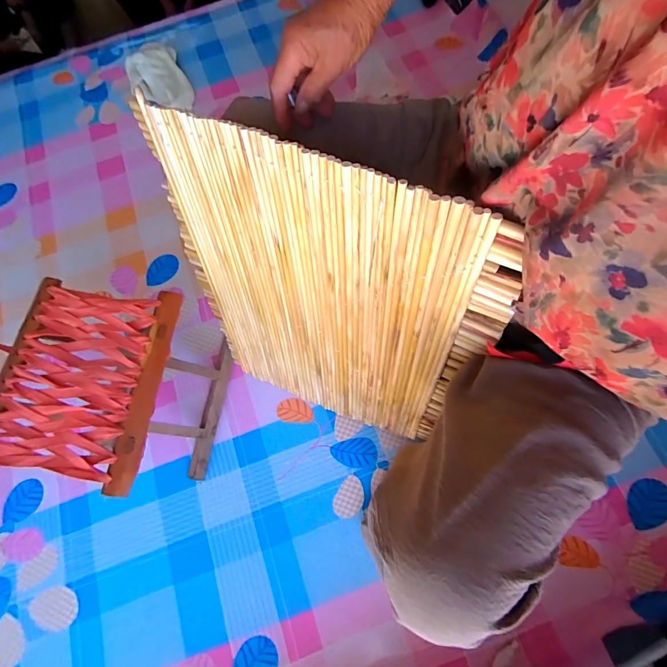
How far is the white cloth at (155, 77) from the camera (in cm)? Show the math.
Edges: (128, 80), (189, 81)
Actual size ≈ 17.7 cm
Size in pixels = √((189 − 128)² + (81 − 80)²) = 61 px
Focal length ≈ 340 px
Depth = focal length × actual size ÷ size in pixels = 340 × 17.7 ÷ 61 = 98.7 cm
